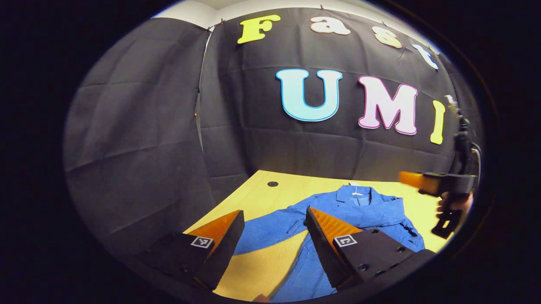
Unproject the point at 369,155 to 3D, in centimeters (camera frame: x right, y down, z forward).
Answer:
(50.5, 1.4, 59.6)

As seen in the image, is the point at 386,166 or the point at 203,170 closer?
the point at 386,166

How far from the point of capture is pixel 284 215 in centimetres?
43.5

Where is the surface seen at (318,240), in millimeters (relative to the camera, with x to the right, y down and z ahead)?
(40, 84, 91)

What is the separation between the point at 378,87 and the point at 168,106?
3.431 feet

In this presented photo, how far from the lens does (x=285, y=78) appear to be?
0.595 meters

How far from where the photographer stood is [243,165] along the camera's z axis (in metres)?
0.877

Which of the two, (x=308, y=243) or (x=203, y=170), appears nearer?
(x=308, y=243)

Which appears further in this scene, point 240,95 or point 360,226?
point 240,95

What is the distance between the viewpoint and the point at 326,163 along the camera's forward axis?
70.0 centimetres

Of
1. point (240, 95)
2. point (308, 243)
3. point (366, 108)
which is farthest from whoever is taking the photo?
point (240, 95)

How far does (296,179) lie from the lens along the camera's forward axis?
0.702 metres

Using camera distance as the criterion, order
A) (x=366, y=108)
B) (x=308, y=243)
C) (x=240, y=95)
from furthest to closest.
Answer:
1. (x=240, y=95)
2. (x=366, y=108)
3. (x=308, y=243)

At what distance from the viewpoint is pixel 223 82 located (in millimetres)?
711

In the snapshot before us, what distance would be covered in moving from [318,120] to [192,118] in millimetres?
679

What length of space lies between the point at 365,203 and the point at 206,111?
3.150 feet

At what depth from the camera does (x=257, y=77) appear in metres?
0.641

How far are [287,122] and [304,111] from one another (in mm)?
111

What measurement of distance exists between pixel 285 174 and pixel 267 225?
1.296 feet

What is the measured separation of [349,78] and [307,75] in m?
0.207

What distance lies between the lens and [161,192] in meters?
0.542

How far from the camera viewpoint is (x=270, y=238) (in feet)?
1.104

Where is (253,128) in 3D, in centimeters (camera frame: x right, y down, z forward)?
(-9.5, -14.9, 76.1)
